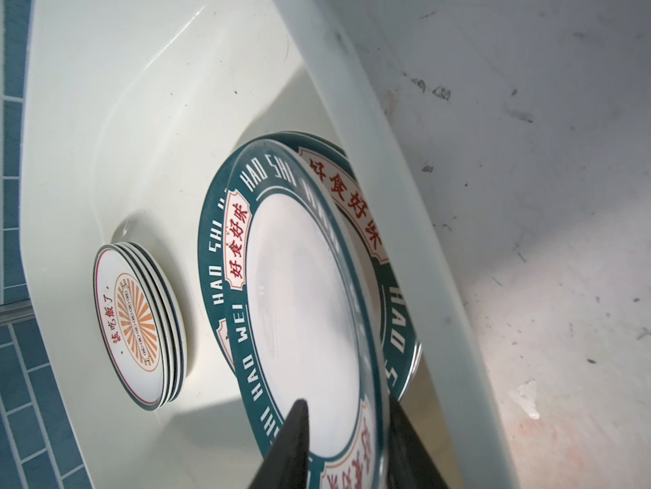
depth to the spot at x=483, y=265: 12.7 centimeters
distance from camera to the spot at x=531, y=44: 10.8 centimeters
the spot at x=483, y=265–the spot at x=108, y=335 distance: 44.7 centimeters
the spot at x=531, y=44 to the spot at x=572, y=346 dist: 11.8 centimeters
